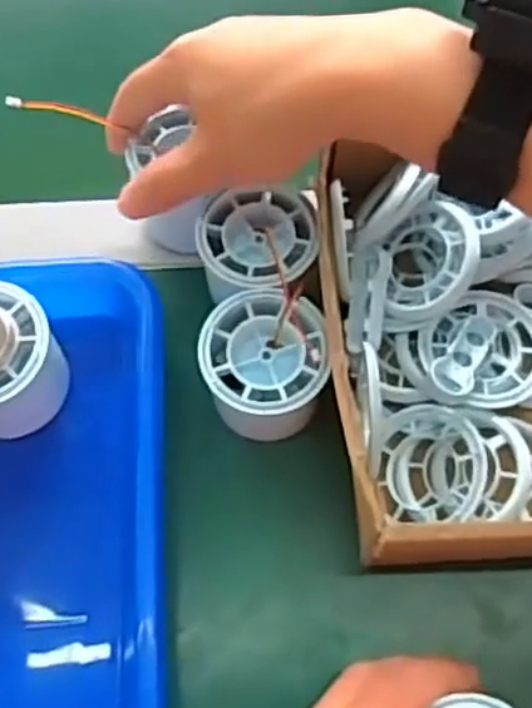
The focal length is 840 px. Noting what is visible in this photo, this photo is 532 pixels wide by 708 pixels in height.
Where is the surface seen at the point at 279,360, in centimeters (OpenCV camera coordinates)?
(0.6, 0.2, 36.0)

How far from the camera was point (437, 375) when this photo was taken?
36.7cm

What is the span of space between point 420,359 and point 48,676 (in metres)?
0.24

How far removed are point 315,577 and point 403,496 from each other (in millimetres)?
50

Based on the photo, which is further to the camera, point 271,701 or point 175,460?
point 175,460

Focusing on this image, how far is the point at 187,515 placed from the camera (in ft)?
1.30

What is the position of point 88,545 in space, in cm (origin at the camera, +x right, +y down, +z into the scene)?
(-9.0, 9.6, 44.7)

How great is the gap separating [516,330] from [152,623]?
0.658 ft

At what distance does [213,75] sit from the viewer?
12.30 inches

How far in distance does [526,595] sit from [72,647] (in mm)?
227

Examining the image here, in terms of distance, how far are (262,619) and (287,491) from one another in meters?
0.05

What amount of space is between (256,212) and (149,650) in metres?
0.19

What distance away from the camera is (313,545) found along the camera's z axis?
1.227 feet

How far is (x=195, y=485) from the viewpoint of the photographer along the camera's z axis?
40.0cm

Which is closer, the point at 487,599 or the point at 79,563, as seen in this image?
the point at 487,599

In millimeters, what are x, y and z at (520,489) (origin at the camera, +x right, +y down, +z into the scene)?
(105, 55, 354)

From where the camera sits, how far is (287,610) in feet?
1.21

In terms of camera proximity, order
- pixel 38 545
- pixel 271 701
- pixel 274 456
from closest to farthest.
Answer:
pixel 271 701
pixel 274 456
pixel 38 545

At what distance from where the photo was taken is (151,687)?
0.33m

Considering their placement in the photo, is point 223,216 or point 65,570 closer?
point 223,216

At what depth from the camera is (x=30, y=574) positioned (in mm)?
442

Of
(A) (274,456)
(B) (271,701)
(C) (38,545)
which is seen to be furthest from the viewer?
(C) (38,545)

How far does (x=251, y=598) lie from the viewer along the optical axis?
37.3 cm
